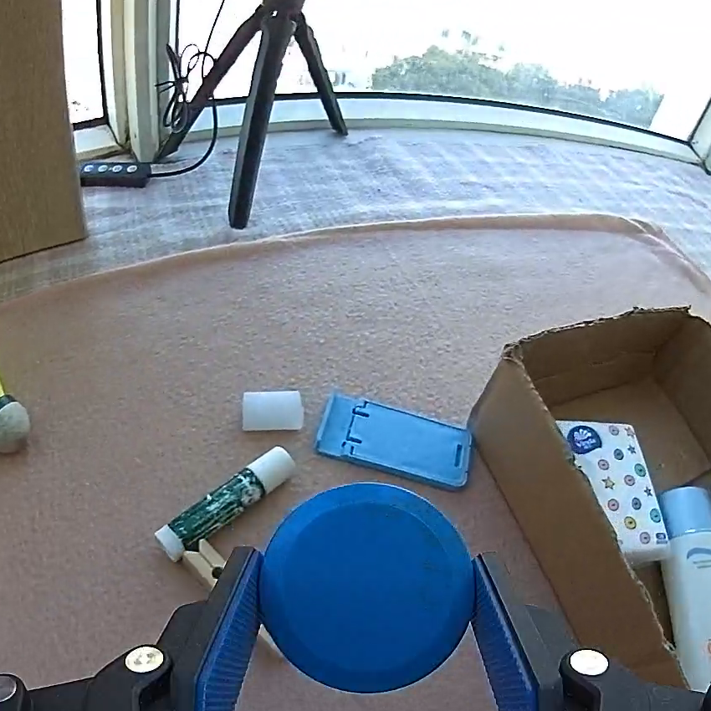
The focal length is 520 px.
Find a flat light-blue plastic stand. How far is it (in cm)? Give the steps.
Location: (393, 440)
Edges: (320, 420), (471, 462)
Apparent size = sqrt((471 - 320)**2 + (462 - 420)**2) = 157 px
True size ~ 8.0 cm
Depth = focal length * true size / apparent size = 520 * 8.0 / 157 = 26.5 cm
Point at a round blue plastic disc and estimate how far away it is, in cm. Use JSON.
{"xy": [364, 587], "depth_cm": 10.8}
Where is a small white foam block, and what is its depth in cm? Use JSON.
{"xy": [273, 410], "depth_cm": 25.0}
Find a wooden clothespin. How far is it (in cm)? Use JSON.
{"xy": [201, 566], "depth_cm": 20.0}
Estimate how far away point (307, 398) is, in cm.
26.9
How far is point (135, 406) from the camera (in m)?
0.248
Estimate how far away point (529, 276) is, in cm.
36.5
